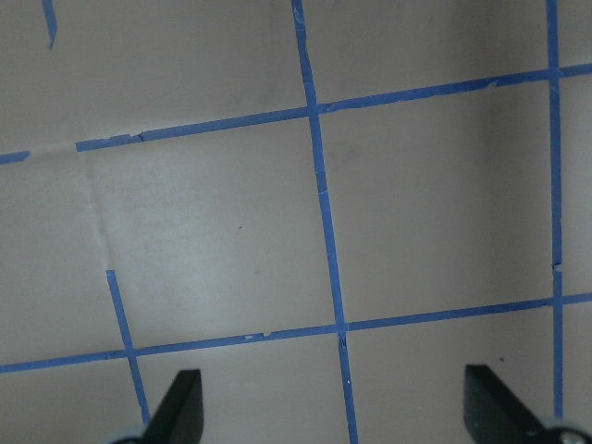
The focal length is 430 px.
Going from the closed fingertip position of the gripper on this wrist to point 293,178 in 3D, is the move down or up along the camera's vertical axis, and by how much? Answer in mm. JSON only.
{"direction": "up", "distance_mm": 103}

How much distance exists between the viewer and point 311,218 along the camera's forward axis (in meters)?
0.461

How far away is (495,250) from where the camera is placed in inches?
18.16

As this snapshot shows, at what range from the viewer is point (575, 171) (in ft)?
1.442

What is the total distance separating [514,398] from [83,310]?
0.486m

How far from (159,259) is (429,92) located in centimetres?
33.5

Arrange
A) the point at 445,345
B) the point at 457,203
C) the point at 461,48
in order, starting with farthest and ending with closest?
the point at 445,345
the point at 457,203
the point at 461,48

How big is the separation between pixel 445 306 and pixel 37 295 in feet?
1.519

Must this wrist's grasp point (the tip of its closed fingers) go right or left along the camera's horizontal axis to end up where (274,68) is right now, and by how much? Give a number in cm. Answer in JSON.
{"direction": "left", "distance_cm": 3.5}

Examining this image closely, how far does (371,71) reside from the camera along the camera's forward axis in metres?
0.425

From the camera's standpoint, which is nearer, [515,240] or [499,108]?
[499,108]

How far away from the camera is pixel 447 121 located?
433 mm

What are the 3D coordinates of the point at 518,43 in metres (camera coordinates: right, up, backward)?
(0.213, 0.173, -0.414)

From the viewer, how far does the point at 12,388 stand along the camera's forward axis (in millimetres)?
521

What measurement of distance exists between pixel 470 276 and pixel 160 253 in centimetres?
34.0

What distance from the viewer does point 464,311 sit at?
1.568ft

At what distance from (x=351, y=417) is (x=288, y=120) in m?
0.353

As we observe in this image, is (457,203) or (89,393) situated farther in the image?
(89,393)

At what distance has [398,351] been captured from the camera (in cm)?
49.2

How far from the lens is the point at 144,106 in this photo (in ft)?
1.446

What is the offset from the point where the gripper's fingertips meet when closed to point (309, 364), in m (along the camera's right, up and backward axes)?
(0.002, -0.108, -0.339)

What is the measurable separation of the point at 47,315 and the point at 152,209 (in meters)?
0.184

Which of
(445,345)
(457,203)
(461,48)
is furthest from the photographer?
(445,345)

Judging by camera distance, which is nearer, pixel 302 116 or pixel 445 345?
pixel 302 116

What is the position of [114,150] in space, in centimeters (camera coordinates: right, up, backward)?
(-19.3, 7.5, -45.2)

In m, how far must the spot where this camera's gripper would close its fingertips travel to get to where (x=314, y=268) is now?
0.313

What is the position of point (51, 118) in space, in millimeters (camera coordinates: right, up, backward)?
(-257, 108, -447)
